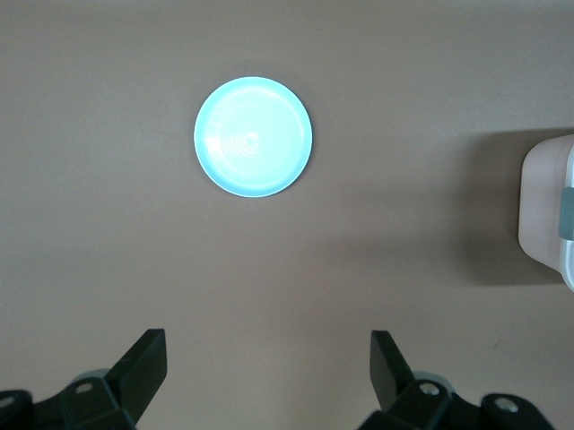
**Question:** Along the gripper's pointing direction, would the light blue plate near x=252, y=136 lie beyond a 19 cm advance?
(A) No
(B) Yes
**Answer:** B

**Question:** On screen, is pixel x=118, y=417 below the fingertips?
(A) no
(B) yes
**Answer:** B

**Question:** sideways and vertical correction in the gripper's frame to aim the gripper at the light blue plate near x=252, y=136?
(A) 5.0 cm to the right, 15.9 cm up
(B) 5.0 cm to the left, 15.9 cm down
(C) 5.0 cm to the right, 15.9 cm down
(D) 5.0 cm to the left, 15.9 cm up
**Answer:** D

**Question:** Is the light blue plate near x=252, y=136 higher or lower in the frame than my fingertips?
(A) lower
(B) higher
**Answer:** B

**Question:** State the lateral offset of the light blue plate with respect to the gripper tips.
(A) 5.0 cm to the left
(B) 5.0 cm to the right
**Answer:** A

